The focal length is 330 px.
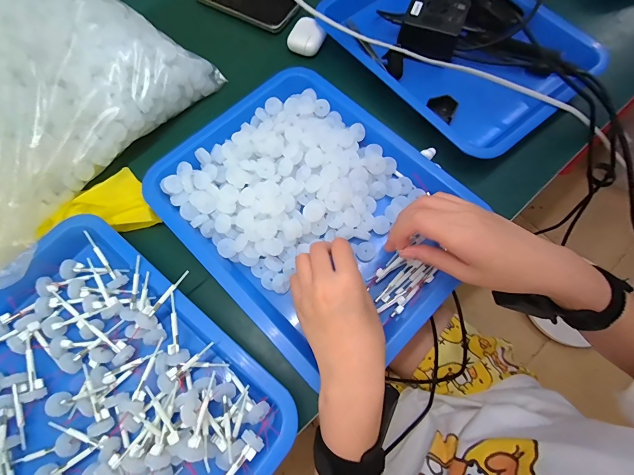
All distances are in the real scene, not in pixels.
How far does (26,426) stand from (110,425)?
0.275 ft

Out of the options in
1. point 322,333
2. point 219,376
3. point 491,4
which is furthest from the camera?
point 491,4

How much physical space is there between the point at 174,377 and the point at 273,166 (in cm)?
24.0

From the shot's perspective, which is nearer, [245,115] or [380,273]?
[380,273]

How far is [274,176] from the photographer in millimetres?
373

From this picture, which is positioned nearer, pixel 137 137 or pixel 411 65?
pixel 137 137

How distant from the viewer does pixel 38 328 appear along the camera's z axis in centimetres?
33.1

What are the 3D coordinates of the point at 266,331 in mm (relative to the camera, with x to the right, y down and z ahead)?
(-48, 89, 311)

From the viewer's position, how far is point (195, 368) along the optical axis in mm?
327

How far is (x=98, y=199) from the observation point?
36.6cm

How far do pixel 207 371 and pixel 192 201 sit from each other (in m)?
0.181

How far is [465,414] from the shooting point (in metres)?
0.428

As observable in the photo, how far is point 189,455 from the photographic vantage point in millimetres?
265

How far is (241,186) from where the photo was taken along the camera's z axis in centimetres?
36.0

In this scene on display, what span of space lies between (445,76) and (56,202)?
512mm

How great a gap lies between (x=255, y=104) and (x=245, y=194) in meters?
0.138

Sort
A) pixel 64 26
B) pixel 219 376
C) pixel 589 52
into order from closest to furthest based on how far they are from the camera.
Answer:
pixel 219 376
pixel 64 26
pixel 589 52

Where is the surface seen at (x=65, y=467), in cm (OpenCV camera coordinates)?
(-22.6, 20.6, 29.2)

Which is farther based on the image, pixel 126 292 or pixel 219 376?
pixel 126 292

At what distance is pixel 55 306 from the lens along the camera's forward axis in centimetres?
34.4

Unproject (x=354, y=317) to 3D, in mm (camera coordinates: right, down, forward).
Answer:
(31, 67, 272)

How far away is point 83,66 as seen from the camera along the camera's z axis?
0.357 meters

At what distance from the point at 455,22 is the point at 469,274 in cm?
34.5
